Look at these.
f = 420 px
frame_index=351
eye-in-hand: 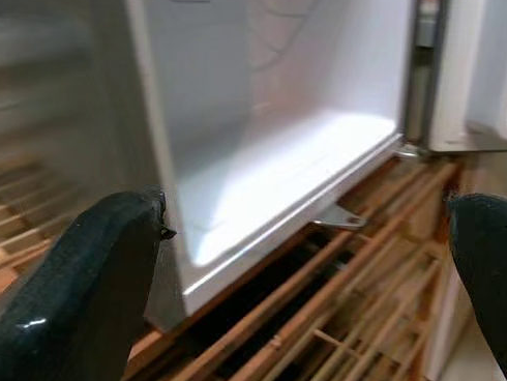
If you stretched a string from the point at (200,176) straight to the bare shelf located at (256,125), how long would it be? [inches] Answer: ~5.8 inches.
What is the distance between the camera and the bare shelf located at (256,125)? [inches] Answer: ~22.3 inches.
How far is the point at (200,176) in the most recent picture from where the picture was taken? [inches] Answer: ~17.9 inches.
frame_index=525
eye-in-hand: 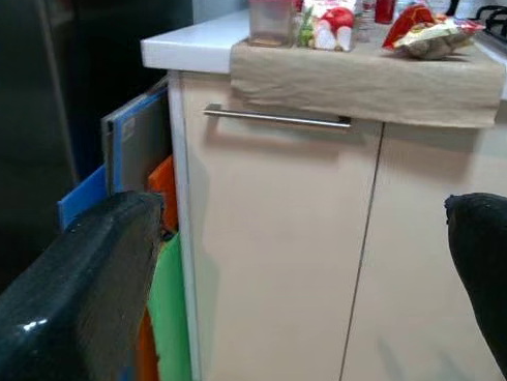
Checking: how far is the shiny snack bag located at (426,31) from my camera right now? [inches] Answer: ~18.1 inches.
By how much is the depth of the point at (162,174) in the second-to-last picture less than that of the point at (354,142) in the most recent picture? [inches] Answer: 12.4 inches.
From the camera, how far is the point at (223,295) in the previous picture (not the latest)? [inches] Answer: ~13.7 inches.
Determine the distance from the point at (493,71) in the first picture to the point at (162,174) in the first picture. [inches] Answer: ~15.2 inches.
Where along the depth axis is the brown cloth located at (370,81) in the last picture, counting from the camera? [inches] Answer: ~20.0 inches.
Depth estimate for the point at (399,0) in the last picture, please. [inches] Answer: ~32.7 inches.
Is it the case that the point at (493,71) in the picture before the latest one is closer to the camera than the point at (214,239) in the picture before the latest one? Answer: No.
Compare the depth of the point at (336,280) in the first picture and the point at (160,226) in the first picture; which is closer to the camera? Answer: The point at (160,226) in the first picture.
